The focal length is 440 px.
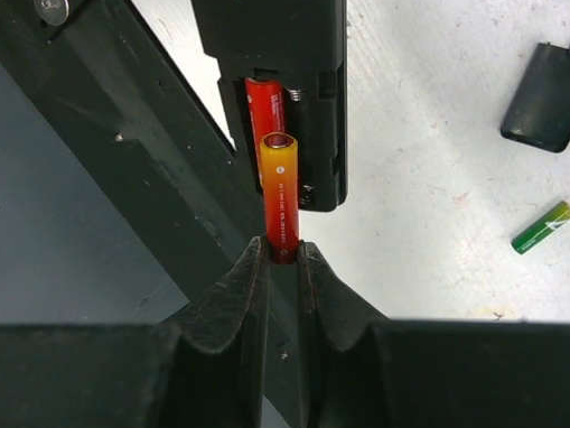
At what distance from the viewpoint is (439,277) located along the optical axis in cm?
33.0

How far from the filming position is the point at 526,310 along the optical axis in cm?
32.0

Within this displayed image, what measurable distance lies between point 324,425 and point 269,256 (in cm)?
7.7

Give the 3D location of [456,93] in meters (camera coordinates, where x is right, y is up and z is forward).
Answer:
(0.105, 0.074, 0.264)

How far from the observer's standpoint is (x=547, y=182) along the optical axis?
0.27 metres

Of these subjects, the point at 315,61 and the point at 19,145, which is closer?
the point at 315,61

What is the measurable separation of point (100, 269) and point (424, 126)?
34.1cm

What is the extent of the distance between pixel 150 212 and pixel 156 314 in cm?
12.2

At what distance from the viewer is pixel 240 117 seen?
130 millimetres

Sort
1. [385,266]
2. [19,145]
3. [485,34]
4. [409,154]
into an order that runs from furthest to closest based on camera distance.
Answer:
[19,145]
[385,266]
[409,154]
[485,34]

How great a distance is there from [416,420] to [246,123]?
11.3 cm

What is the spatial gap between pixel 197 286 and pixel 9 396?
390 millimetres

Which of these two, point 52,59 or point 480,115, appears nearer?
point 480,115

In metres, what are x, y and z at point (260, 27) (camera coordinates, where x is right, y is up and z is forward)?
(-0.006, 0.045, 0.103)

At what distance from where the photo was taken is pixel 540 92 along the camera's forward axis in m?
0.25

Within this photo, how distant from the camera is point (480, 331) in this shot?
34 millimetres

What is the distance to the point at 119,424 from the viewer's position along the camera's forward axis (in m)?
0.03

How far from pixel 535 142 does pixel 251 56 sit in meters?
0.22

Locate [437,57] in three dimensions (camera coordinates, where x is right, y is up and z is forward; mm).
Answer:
(91, 94, 258)

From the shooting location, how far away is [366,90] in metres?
0.28

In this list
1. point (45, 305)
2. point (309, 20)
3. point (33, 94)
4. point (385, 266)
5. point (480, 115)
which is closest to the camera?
point (309, 20)

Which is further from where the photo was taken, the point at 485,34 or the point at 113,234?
the point at 113,234

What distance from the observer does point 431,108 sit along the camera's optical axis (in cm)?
27.3
